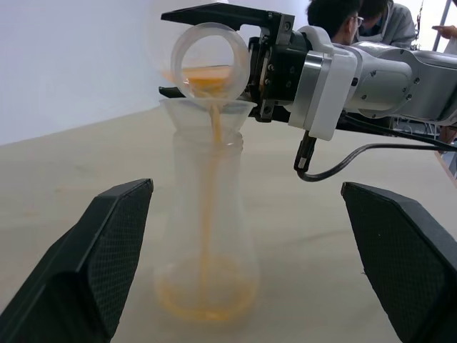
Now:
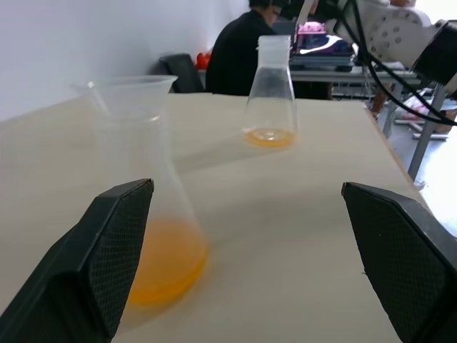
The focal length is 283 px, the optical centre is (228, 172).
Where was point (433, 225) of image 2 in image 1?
on the gripper
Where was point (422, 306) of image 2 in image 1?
on the gripper
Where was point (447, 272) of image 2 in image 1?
on the gripper
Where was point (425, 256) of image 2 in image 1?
on the gripper
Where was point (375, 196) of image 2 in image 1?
on the gripper
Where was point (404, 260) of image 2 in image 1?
on the gripper
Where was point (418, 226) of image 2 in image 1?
on the gripper
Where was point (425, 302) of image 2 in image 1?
on the gripper
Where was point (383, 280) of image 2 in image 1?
on the gripper
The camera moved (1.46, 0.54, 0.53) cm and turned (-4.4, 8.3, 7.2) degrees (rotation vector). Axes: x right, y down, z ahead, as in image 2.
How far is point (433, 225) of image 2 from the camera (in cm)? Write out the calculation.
Same point in image 1: it moves with the camera, so can't triangulate
Depth by eye ≈ 6.5 cm
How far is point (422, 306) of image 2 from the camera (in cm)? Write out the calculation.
Same point in image 1: it moves with the camera, so can't triangulate
Depth by eye ≈ 6.0 cm
